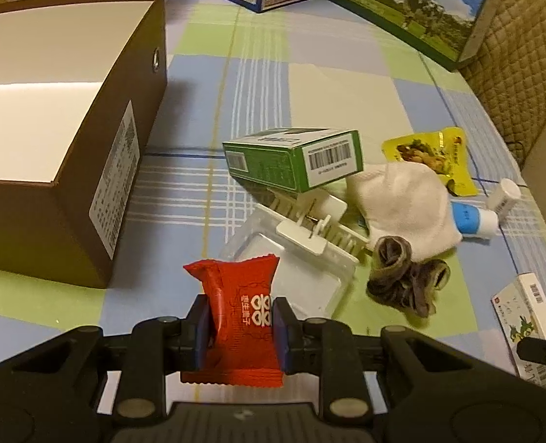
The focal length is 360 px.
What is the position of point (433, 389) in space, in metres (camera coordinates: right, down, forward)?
(0.033, 0.034, 0.064)

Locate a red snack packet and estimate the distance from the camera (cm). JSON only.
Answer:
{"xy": [238, 316], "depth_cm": 13.1}

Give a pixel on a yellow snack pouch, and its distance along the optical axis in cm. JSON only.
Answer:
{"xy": [433, 156], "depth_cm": 34.6}

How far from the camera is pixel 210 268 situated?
0.142 metres

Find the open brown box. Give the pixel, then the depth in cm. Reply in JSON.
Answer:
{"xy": [9, 199], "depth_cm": 14.3}

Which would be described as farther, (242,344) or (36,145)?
(36,145)

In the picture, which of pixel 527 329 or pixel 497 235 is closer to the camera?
pixel 527 329

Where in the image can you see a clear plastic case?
[292,262]

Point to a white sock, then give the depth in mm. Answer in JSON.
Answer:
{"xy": [404, 199], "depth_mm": 260}

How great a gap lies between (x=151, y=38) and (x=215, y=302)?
0.763 ft

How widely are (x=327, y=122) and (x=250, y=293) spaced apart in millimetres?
269

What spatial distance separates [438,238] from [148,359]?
252 mm

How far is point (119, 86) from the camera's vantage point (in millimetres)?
204

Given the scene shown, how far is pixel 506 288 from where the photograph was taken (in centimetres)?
27.8

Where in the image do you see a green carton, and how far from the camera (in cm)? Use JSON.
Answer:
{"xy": [296, 161], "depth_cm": 21.1}

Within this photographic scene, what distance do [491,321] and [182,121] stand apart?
334 millimetres

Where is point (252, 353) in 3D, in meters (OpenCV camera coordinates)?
(-0.007, 0.047, 0.125)

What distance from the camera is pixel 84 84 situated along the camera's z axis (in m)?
0.344

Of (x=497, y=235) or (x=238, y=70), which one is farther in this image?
(x=238, y=70)

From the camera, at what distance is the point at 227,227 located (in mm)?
277

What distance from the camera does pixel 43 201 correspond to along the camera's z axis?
0.477ft

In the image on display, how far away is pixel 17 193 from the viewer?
0.458 ft

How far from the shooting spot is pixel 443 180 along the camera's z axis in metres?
0.330
